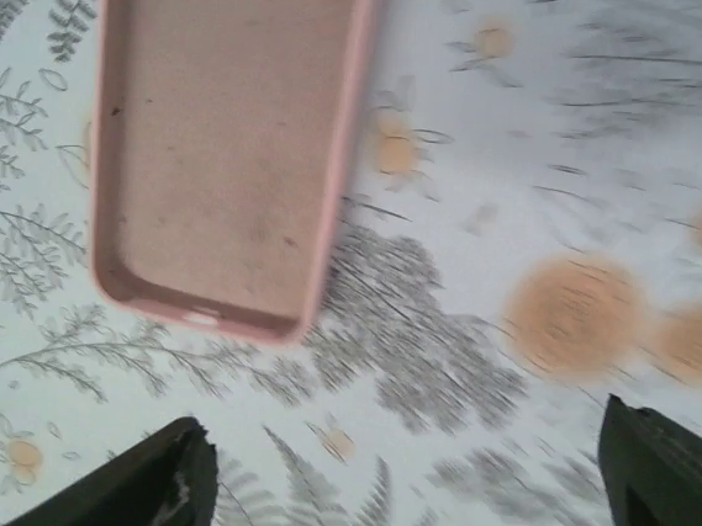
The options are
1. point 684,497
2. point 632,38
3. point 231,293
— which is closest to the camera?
point 684,497

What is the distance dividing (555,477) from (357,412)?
0.073 metres

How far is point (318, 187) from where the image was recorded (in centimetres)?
16.8

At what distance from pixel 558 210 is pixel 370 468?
0.112m

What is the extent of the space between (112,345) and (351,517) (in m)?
0.107

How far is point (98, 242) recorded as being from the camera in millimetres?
182

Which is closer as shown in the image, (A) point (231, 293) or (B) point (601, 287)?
(B) point (601, 287)

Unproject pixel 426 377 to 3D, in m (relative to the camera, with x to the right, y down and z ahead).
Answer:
(0.026, 0.039, 0.178)

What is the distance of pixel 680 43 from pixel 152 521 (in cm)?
16.5

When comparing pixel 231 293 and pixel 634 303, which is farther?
pixel 231 293

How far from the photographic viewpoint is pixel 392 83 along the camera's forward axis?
0.155m

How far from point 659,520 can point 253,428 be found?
14.6cm

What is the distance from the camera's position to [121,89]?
171 mm

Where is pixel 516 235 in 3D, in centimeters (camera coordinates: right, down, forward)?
(5.1, -0.8, 16.0)

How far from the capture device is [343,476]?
19.5 centimetres

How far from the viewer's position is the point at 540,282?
0.162 meters

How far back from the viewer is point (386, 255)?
0.170 m

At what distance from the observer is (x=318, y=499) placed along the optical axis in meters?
0.200

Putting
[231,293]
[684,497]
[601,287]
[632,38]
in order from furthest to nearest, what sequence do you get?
[231,293] → [601,287] → [632,38] → [684,497]

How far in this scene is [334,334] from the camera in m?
0.180

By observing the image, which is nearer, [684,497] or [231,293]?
[684,497]

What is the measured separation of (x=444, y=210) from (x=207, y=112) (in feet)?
0.259

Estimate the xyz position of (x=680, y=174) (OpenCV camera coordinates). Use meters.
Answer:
(0.097, -0.026, 0.145)
